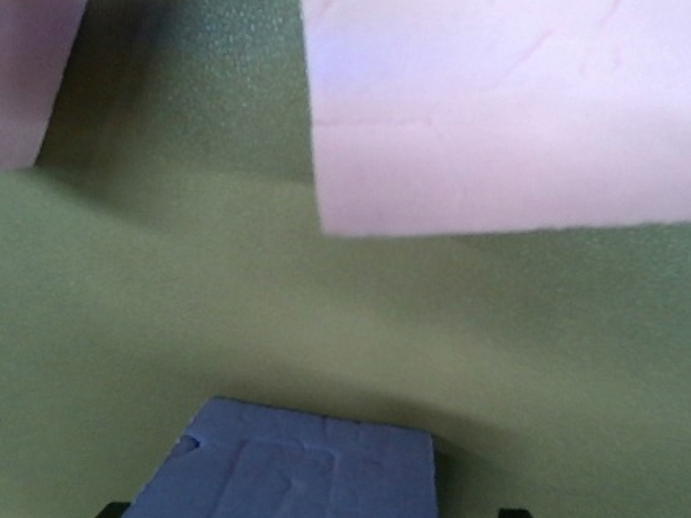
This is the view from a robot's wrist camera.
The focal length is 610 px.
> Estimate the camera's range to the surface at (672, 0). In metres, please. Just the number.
0.075
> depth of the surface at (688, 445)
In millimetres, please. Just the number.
148
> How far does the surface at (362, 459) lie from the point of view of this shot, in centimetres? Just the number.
13.8
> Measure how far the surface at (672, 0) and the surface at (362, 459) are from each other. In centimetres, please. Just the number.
10.7
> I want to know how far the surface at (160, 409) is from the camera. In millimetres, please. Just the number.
163
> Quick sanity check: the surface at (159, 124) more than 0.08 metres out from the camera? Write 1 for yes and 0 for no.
1
